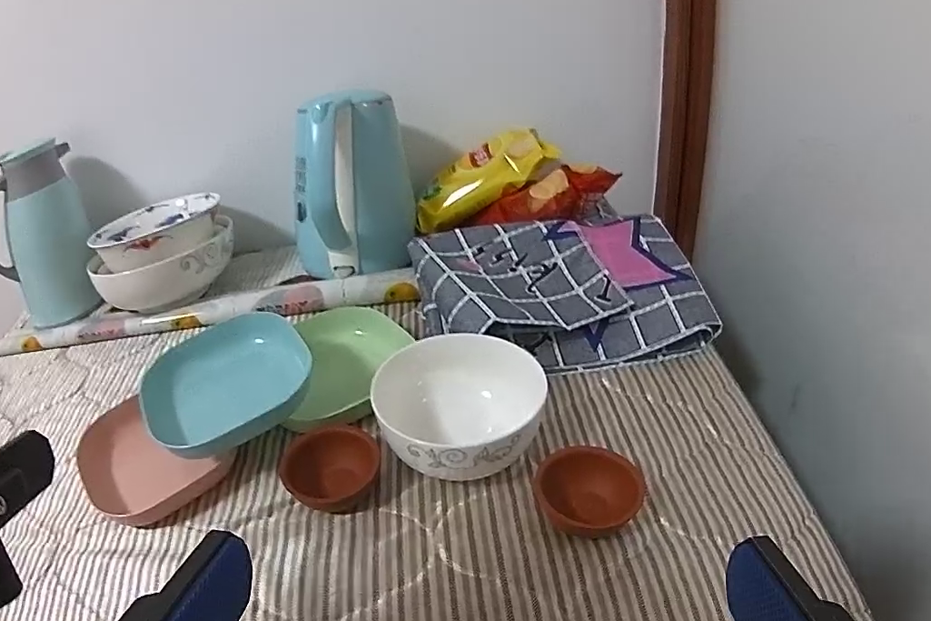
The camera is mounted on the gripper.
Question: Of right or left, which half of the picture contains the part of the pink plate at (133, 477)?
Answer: Left.

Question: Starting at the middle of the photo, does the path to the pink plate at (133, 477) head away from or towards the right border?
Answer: Away from.

